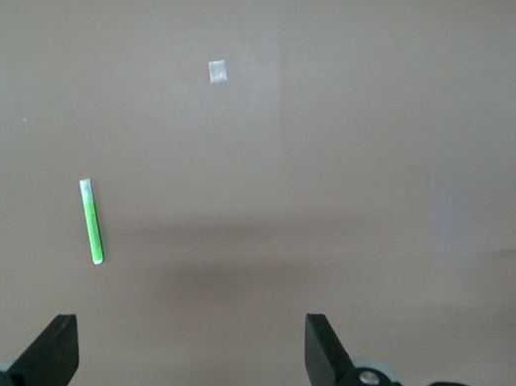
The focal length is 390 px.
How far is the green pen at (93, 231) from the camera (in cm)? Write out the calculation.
True size: about 13.2 cm
Opposite edges: (85, 180), (99, 263)
Apparent size = sqrt((99 - 85)^2 + (263 - 180)^2) = 84 px
Distance from the camera = focal length * true size / apparent size = 390 * 13.2 / 84 = 61.3 cm
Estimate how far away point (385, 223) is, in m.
0.574
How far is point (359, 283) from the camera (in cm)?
58.5
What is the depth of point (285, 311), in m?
0.597
